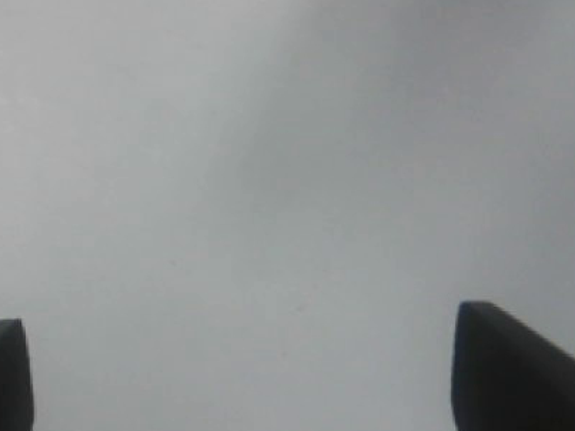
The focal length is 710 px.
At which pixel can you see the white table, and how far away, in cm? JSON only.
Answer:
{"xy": [204, 116], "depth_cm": 28.6}

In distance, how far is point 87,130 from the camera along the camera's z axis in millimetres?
282

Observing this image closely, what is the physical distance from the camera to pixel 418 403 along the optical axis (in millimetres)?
329

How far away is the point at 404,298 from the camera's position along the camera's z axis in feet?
1.036

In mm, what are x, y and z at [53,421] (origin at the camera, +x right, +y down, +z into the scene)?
(-102, 90, 312)

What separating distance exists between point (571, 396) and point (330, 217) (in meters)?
0.214

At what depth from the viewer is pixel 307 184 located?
0.298 m

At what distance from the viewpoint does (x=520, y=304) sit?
32.2 centimetres

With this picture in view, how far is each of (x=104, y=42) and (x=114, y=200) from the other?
2.54 inches

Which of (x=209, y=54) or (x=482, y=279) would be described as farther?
(x=482, y=279)

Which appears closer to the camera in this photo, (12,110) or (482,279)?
(12,110)

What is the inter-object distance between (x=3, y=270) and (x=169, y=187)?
7.8cm

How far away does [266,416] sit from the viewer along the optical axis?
0.323m

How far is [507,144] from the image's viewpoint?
0.303m

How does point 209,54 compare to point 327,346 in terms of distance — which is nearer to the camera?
point 209,54

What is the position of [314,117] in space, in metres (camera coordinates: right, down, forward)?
(0.011, -0.040, 0.291)

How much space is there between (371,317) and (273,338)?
0.143ft

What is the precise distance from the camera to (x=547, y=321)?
32.6cm
